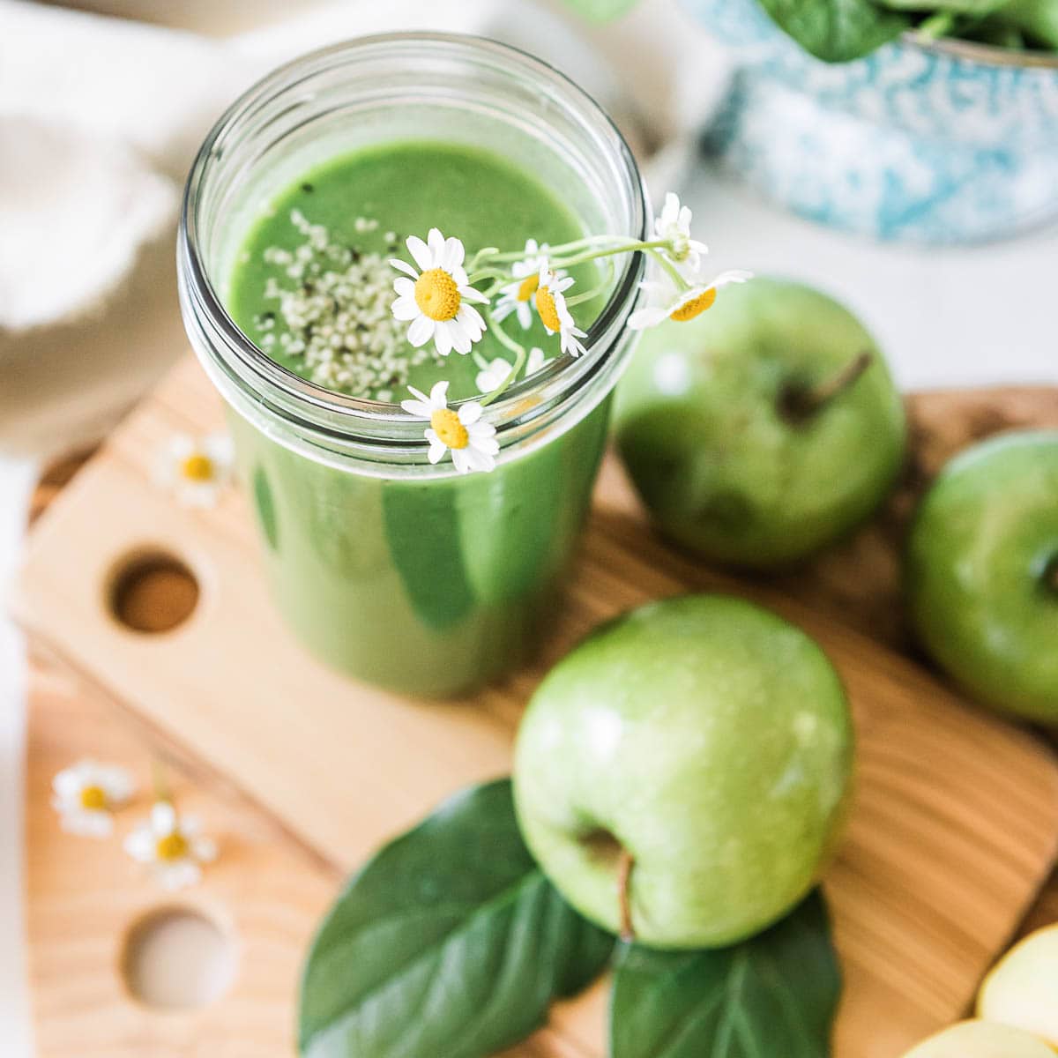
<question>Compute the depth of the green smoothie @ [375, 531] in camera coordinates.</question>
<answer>0.382 m.</answer>
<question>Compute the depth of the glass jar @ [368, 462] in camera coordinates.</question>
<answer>0.356 m.</answer>
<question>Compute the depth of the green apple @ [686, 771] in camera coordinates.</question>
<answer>0.390 m.</answer>
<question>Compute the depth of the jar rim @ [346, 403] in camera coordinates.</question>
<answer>0.338 m.</answer>
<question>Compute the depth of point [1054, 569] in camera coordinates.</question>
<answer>0.431 m.</answer>
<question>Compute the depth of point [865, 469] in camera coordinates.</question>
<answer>0.445 m.</answer>
